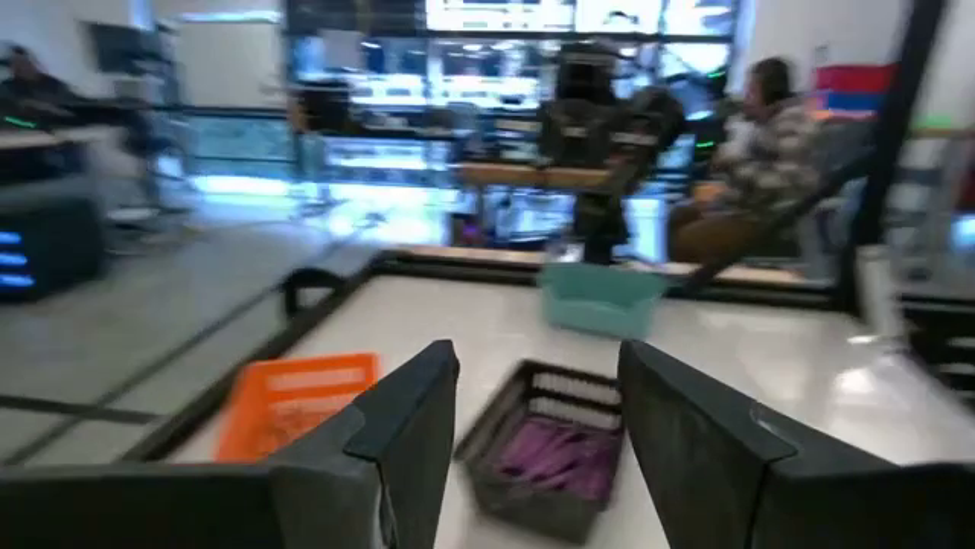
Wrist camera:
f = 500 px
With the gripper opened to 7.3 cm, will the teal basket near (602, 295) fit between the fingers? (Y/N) N.
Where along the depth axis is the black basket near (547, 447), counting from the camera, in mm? 429 mm.
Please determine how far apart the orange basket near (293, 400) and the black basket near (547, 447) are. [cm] 23.8 cm.
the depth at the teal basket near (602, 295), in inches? 28.5 in.
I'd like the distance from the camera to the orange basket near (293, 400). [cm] 45.9 cm.
